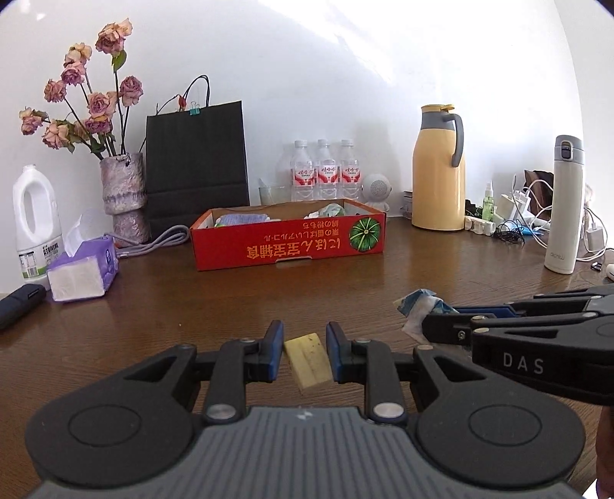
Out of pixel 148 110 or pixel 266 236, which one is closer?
pixel 266 236

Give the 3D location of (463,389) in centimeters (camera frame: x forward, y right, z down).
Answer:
(6.2, 4.1, 3.5)

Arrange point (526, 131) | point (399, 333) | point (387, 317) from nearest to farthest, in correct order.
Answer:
point (399, 333), point (387, 317), point (526, 131)

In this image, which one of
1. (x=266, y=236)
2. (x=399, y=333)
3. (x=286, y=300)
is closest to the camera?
(x=399, y=333)

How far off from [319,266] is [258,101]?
517mm

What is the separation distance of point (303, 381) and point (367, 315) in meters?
0.183

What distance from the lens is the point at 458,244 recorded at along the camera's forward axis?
0.527 meters

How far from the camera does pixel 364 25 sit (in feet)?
2.115

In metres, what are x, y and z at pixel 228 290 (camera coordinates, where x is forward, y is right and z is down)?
(0.369, -0.104, 0.044)

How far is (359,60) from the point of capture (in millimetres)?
681

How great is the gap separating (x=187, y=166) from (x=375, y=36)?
26.28 inches

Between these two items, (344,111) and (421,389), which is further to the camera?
(344,111)

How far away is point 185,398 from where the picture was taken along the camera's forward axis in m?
0.074

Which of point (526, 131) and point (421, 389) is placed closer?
point (421, 389)

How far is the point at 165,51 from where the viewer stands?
0.585 m

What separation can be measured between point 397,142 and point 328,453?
2.823 ft

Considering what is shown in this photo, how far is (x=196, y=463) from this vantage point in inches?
1.62

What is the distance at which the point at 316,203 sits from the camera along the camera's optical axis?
669 mm

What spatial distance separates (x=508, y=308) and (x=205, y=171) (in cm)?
63.9

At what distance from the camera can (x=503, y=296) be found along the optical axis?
0.305m

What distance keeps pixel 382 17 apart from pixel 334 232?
2.471ft

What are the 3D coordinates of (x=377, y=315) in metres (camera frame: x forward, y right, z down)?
(0.293, 0.074, 0.061)

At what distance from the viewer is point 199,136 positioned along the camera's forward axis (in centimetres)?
59.5
